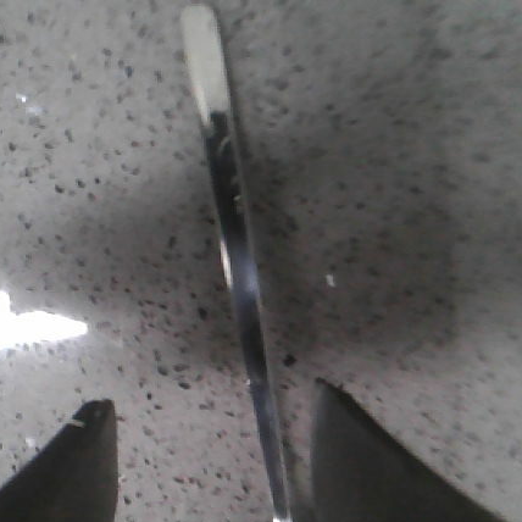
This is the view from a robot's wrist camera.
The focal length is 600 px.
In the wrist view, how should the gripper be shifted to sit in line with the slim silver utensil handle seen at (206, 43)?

left: 4mm; up: 73mm

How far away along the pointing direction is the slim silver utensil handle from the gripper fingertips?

approximately 59mm

